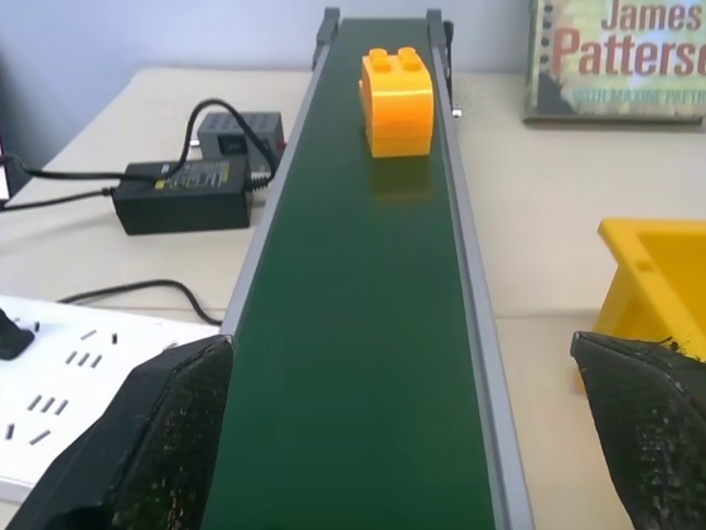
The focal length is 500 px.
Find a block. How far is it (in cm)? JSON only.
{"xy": [399, 102], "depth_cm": 25.1}
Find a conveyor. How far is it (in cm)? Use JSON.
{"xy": [364, 380], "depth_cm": 15.7}
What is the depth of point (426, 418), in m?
0.146
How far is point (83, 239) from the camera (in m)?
0.355
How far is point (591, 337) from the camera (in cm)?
9.7
